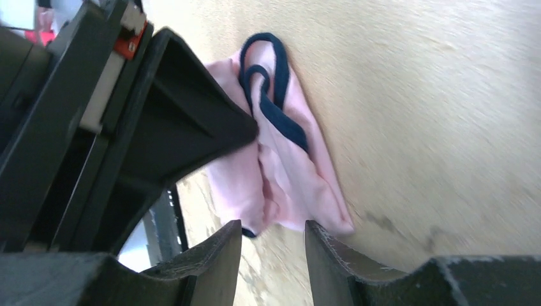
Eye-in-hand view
Input: Along the gripper's pointing direction, how far is the fingertip plane from the fabric at column 273, row 181, in cm?
Output: 3.0
